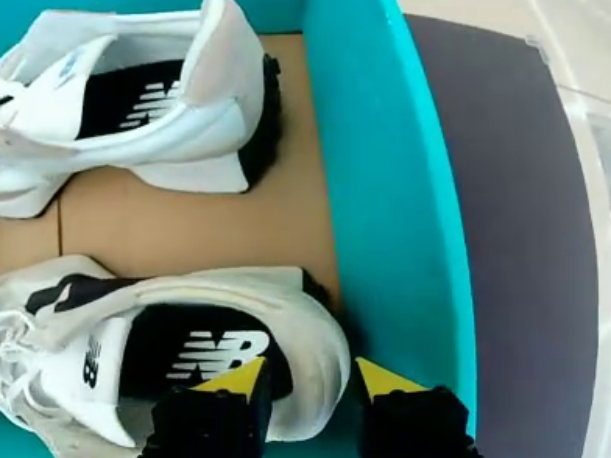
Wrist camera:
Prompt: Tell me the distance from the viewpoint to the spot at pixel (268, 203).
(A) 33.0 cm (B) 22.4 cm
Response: B

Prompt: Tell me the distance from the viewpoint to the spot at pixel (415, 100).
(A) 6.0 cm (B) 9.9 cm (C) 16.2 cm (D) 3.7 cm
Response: B

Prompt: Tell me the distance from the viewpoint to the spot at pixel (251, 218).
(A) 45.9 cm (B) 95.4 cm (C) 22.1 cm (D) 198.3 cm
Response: C

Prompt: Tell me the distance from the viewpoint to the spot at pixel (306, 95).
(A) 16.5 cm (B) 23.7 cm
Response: B

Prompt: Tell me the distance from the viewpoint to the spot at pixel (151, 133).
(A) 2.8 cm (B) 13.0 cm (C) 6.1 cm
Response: B

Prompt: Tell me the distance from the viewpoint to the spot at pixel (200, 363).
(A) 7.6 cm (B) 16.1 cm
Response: B

